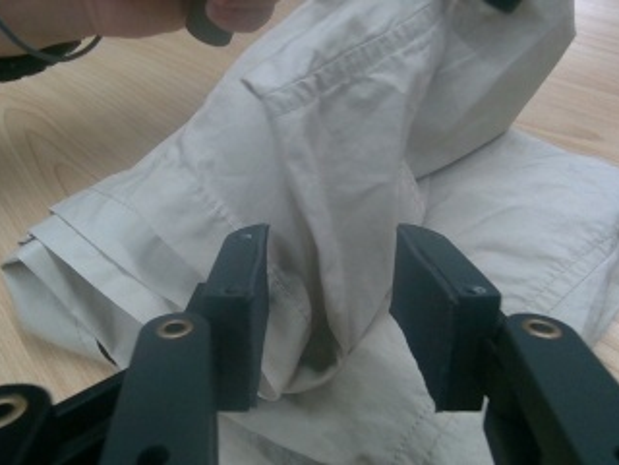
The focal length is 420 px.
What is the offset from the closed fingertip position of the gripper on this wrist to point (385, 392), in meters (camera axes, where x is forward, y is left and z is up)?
(0.011, -0.017, -0.040)

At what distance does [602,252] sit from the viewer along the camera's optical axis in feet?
0.512

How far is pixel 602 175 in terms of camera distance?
179mm

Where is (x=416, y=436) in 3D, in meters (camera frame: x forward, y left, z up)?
(0.124, -0.031, -0.060)

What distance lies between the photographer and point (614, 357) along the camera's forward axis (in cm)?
14.8

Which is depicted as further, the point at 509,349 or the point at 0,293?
the point at 0,293

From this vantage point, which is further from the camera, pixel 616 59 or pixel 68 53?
pixel 616 59

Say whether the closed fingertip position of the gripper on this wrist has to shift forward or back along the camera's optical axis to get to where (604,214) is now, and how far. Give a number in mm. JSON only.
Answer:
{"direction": "forward", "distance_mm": 51}

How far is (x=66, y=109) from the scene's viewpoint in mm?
273

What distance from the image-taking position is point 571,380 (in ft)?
0.183

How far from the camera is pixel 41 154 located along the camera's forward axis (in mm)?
241

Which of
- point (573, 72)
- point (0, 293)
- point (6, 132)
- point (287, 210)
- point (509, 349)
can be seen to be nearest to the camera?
point (509, 349)

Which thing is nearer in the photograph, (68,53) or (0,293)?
(0,293)

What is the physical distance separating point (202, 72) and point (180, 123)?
6.4 cm

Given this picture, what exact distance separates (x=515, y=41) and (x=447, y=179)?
0.207 feet

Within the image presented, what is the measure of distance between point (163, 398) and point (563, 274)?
5.73 inches

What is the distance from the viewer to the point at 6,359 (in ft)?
0.502

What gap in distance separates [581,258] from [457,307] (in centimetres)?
11.2

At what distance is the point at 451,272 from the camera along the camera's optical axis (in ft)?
0.256

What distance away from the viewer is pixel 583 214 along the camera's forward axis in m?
0.165

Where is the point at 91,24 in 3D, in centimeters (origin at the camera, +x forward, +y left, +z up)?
(19.9, 10.5, 10.1)

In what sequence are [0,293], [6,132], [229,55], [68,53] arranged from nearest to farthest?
1. [0,293]
2. [68,53]
3. [6,132]
4. [229,55]

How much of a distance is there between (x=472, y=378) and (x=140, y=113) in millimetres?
257

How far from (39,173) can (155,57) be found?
0.464 ft

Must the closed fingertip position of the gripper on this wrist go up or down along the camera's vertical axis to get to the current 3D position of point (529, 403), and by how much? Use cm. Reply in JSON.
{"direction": "down", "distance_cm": 1.6}

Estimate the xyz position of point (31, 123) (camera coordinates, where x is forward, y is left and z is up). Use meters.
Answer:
(0.264, 0.179, 0.071)

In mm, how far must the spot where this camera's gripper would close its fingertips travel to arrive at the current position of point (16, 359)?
129
